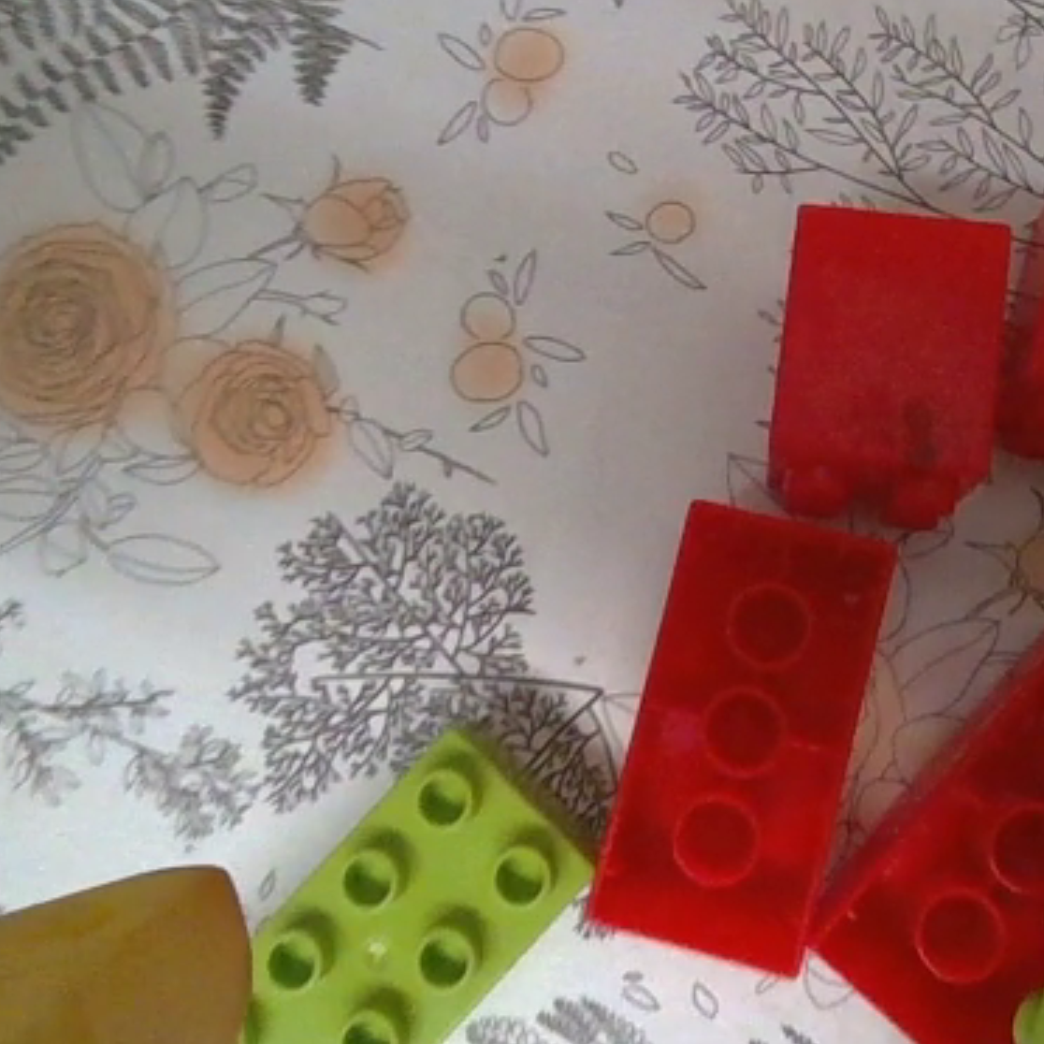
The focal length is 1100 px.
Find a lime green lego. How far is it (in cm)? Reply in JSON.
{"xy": [458, 871], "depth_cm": 16.3}
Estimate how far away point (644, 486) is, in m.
0.19
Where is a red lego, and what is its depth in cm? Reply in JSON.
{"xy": [719, 829], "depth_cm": 16.0}
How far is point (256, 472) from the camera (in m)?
0.20
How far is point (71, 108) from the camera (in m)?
0.21
